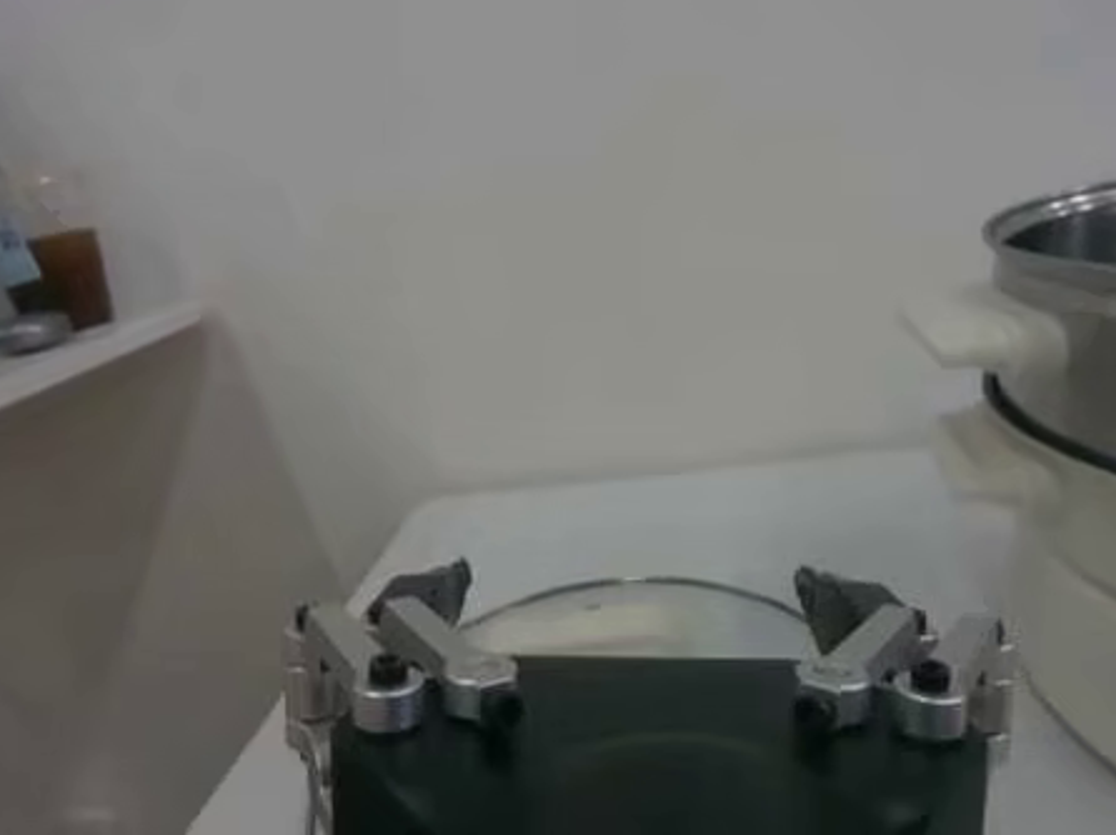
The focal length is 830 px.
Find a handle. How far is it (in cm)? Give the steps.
Pixel: (977, 328)
Edge pixels: (900, 318), (1064, 338)
Span in the image = √((1064 - 900)² + (338 - 318)²) = 165 px
Actual span ≈ 6.9 cm
Distance = focal length · actual span / span in the image = 830 · 6.9 / 165 = 34.7 cm
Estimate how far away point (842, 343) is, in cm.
66.5
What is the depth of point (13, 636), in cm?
86.6
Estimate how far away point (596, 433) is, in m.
0.714
